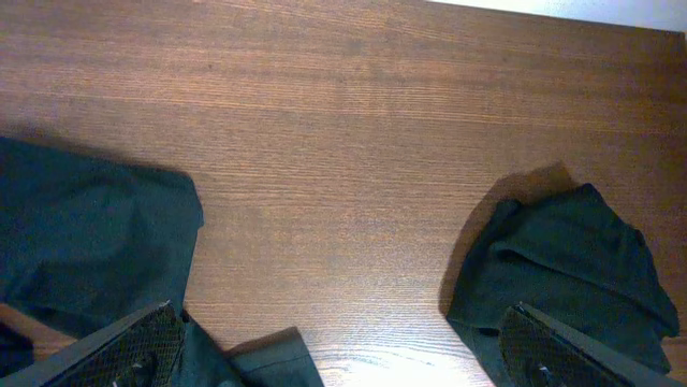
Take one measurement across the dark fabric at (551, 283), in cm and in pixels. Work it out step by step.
Physical span ≈ 22.8 cm
Edges: (455, 291), (655, 276)
Apparent span = √((655 - 455)² + (291 - 276)²) = 201 px
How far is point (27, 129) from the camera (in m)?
0.33
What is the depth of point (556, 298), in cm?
35.3
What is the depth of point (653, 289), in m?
0.38
